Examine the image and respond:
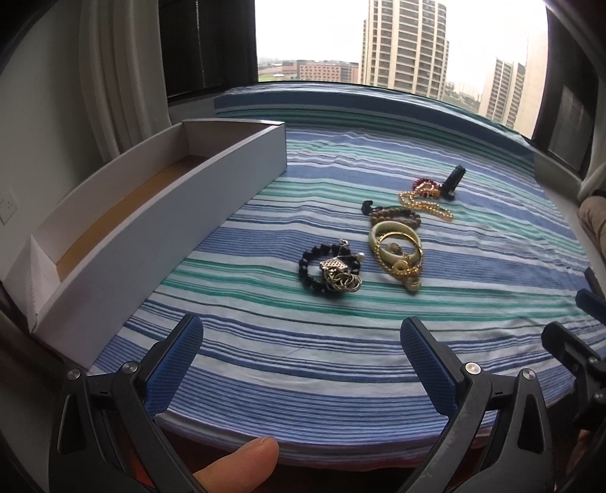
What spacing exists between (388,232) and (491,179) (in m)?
0.50

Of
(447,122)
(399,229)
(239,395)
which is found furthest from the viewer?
(447,122)

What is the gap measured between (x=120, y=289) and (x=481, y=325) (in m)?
0.43

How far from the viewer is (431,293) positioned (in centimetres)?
25.4

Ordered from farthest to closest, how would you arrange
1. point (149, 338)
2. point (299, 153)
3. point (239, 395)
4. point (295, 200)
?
point (299, 153)
point (295, 200)
point (149, 338)
point (239, 395)

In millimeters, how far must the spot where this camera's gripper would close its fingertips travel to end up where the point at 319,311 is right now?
119

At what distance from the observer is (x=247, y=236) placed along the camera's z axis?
32.3 cm

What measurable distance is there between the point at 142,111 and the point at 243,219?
2.048 feet

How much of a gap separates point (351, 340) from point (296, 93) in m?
0.69

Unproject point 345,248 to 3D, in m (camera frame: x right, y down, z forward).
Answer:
(0.058, -0.004, 0.296)

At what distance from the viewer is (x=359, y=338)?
222 millimetres

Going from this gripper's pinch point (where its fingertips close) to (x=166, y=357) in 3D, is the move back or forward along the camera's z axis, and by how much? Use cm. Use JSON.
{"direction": "back", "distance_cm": 5.7}

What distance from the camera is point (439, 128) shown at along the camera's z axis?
0.59 meters

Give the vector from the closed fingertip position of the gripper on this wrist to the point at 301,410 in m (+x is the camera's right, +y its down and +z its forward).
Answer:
(0.001, 0.107, 0.044)

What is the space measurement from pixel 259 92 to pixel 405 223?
609 millimetres

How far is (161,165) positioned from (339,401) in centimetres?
58.8

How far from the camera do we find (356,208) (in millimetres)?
366

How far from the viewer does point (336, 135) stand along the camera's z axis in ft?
1.98

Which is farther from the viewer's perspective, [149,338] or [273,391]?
[149,338]

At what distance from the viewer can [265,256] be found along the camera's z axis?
0.29m

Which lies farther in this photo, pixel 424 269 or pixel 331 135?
pixel 331 135

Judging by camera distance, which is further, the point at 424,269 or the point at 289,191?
the point at 289,191

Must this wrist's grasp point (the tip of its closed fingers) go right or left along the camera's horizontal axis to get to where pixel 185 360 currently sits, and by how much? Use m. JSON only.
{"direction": "left", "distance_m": 0.052}

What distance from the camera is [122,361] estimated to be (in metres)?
0.19

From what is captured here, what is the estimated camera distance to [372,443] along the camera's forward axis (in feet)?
0.48

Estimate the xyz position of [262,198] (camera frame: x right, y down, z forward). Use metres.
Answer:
(-0.065, -0.088, 0.387)

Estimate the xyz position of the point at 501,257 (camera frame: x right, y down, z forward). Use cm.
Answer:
(34.0, 1.1, 28.8)
